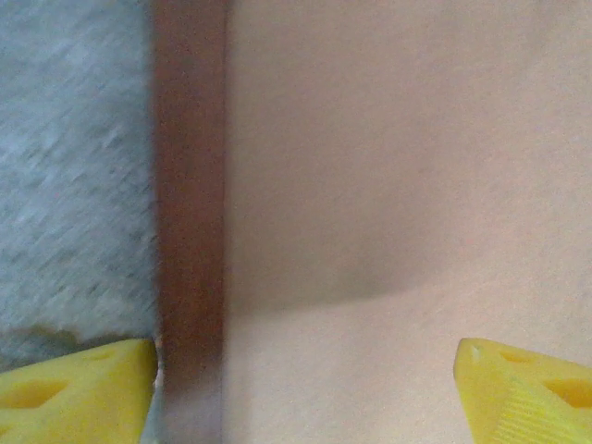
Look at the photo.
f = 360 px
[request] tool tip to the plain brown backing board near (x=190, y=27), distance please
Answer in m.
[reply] It measures 0.084 m.
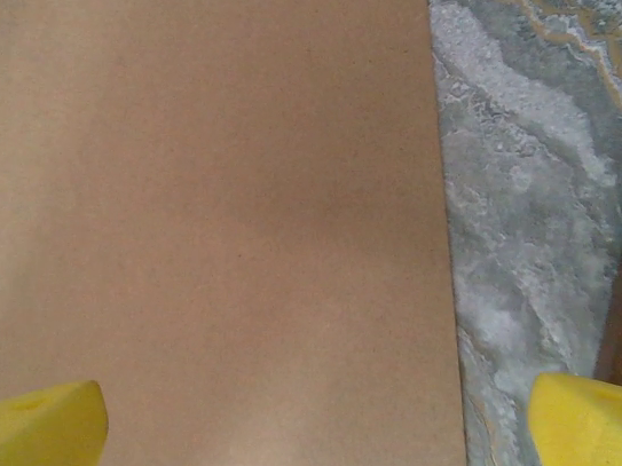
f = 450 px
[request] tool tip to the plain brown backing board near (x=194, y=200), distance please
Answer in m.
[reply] It measures 0.094 m.
